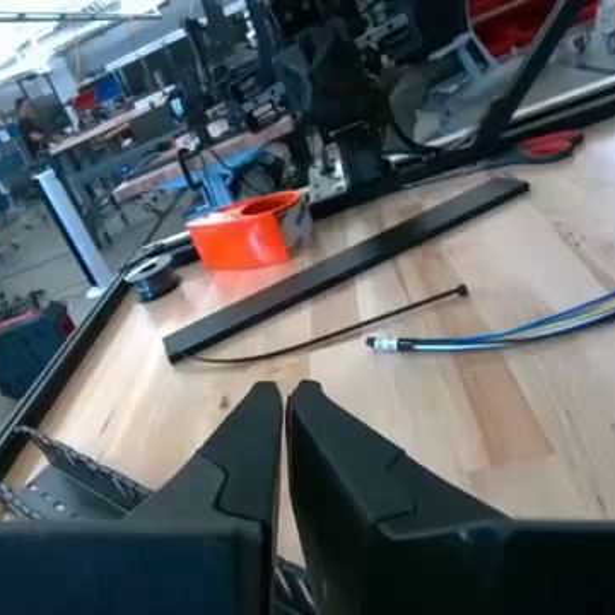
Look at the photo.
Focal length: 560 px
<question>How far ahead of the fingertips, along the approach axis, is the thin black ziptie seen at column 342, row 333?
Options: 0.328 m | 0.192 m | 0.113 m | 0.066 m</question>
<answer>0.328 m</answer>
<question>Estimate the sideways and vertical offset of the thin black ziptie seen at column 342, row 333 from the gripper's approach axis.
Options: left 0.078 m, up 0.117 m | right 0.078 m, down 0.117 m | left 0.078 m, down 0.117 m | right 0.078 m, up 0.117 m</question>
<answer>right 0.078 m, down 0.117 m</answer>
